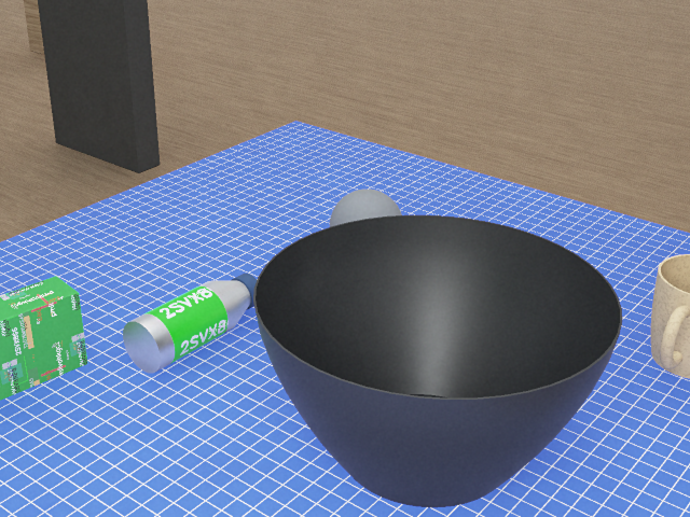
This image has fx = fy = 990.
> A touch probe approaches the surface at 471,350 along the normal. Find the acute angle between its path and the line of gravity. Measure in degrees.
60 degrees
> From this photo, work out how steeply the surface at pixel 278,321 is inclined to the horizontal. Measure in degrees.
70 degrees
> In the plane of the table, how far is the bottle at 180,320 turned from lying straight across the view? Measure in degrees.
51 degrees
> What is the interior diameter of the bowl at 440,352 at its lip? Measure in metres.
0.24 meters
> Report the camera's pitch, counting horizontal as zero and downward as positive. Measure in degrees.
28 degrees
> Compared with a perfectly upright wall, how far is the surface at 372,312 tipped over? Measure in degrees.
25 degrees
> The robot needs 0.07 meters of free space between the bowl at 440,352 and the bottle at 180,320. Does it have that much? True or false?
true
